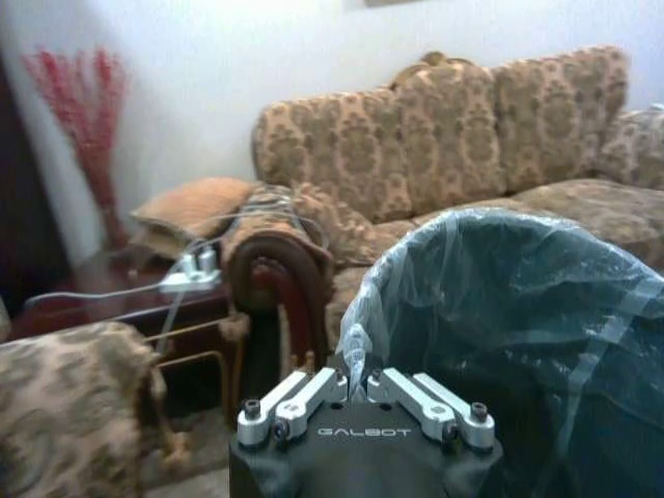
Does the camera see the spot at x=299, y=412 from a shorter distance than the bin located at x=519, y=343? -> yes
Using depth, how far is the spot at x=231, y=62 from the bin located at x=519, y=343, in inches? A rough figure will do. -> 75 in
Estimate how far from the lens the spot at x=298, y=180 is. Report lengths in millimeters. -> 1684 mm
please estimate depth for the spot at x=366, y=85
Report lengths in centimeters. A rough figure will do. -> 196 cm
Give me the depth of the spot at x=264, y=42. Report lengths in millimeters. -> 1828 mm
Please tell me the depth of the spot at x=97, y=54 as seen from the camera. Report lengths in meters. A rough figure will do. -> 1.68 m
